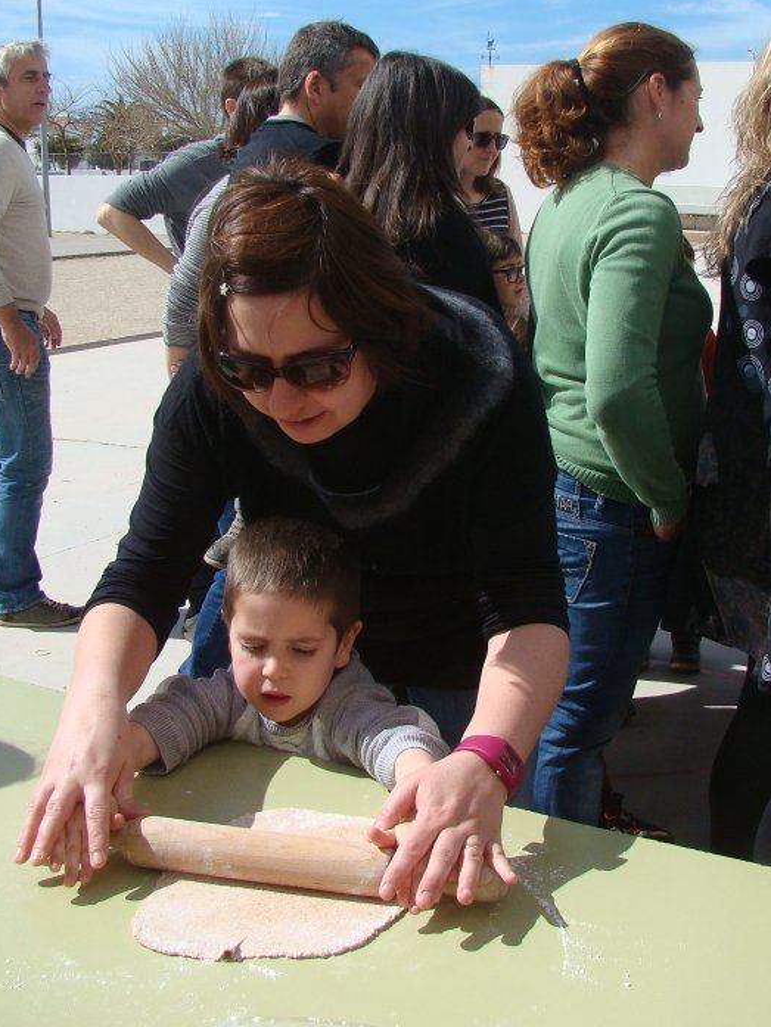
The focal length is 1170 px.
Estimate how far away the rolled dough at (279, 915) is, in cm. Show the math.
Edge pixels: (130, 921), (400, 913)
Physical size ≈ 29.2 cm
Size in the image = √((400 - 130)² + (921 - 913)²) = 270 px
Distance = focal length × physical size / size in the image = 1170 × 29.2 / 270 = 126.5 cm
